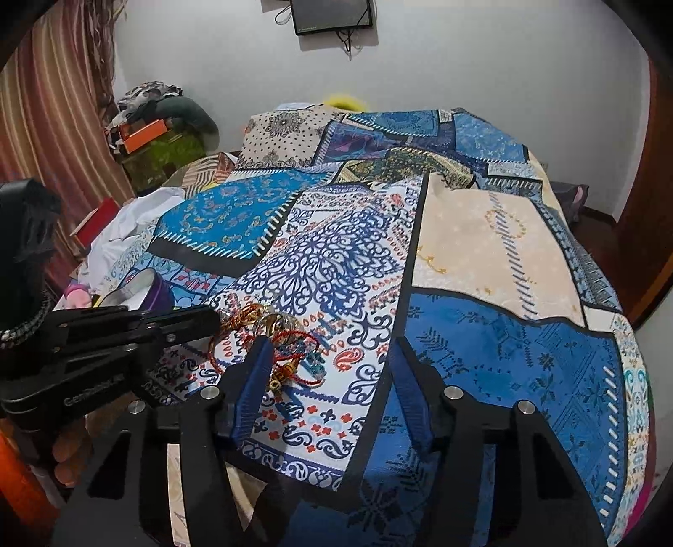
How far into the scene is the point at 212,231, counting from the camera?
The camera is 32.4 cm from the point at 212,231.
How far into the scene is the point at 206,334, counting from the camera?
The camera is 15.0 cm from the point at 206,334.
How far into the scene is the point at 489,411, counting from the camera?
The camera is 6.3 cm from the point at 489,411.
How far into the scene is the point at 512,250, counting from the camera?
The camera is 21.0 cm from the point at 512,250.
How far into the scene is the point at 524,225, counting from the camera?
The camera is 23.7 cm from the point at 524,225.
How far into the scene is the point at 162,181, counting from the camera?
The camera is 131.2 cm from the point at 162,181.
